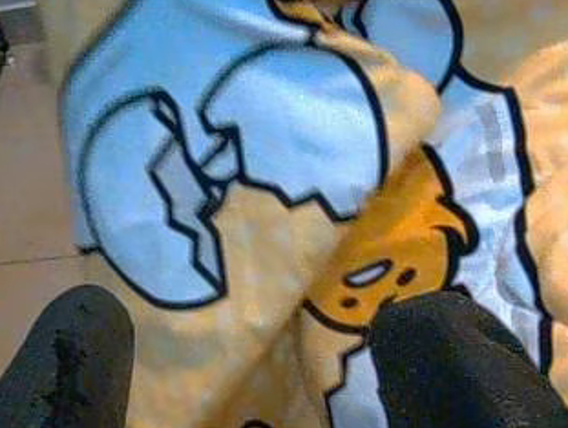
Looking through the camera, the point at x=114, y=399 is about eight centimetres away.
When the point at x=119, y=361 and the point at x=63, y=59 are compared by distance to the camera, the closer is the point at x=119, y=361.
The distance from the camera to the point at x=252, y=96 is forty-two centimetres.
